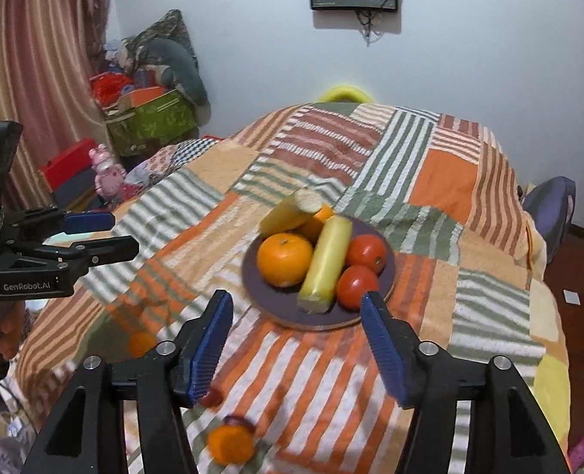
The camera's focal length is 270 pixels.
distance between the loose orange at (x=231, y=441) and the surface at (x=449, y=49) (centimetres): 140.2
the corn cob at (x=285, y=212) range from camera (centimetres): 30.0
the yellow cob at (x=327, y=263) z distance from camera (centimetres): 28.8
